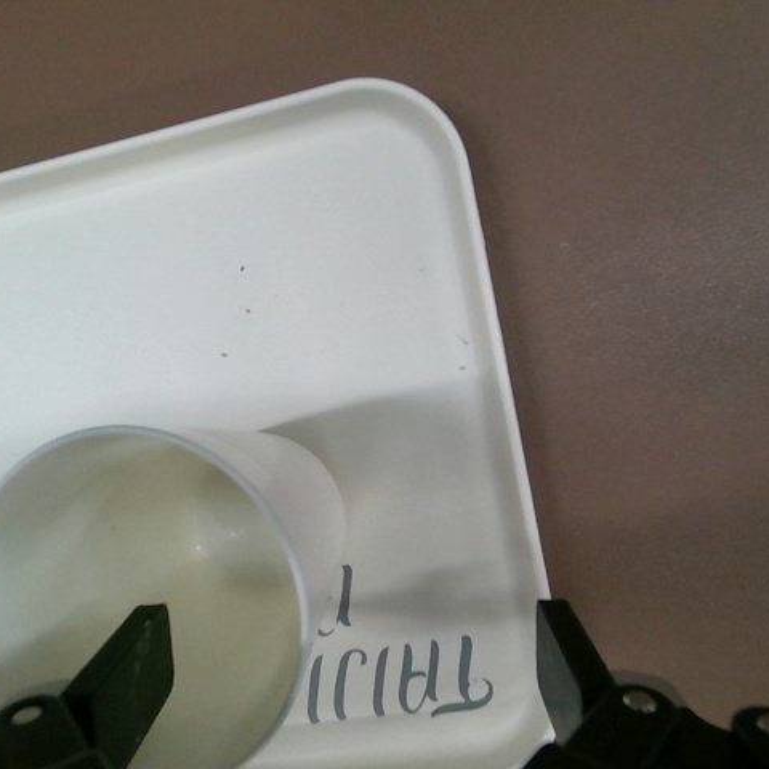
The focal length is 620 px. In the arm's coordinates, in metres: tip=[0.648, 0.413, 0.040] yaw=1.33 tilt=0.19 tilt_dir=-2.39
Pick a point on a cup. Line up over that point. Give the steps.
Cup: at (218, 527)
Going straight down, the gripper lands at: (379, 569)
Gap right in the picture ≈ -0.054 m
Gap up in the picture ≈ 0.013 m
Picture right, in the arm's axes = (cos(yaw), sin(yaw)) = (cos(1.33), sin(1.33)) = (0.238, 0.971)
Picture up, in the arm's axes = (-sin(yaw), cos(yaw)) = (-0.971, 0.238)
Move = gap right × picture right + gap up × picture up = -0.054 × (0.238, 0.971) + 0.013 × (-0.971, 0.238) = (-0.025, -0.049) m
Target = tip + move = (0.648, 0.413) + (-0.025, -0.049) = (0.623, 0.364) m
Distance to move = √((-0.025)² + (-0.049)²) = 0.055 m
Lined up before moving (within 0.02 m)? 0.055 ≥ 0.02, so no
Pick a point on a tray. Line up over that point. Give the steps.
Tray: at (268, 265)
Going straight down, the gripper lands at: (379, 569)
Gap right in the picture ≈ -0.035 m
Gap up in the picture ≈ 0.100 m
Picture right, in the arm's axes = (cos(yaw), sin(yaw)) = (cos(1.33), sin(1.33)) = (0.238, 0.971)
Picture up, in the arm's axes = (-sin(yaw), cos(yaw)) = (-0.971, 0.238)
Move = gap right × picture right + gap up × picture up = -0.035 × (0.238, 0.971) + 0.100 × (-0.971, 0.238) = (-0.105, -0.010) m
Target = tip + move = (0.648, 0.413) + (-0.105, -0.010) = (0.543, 0.403) m
Distance to move = √((-0.105)² + (-0.010)²) = 0.105 m
Lined up before moving (within 0.02 m)? 0.105 ≥ 0.02, so no
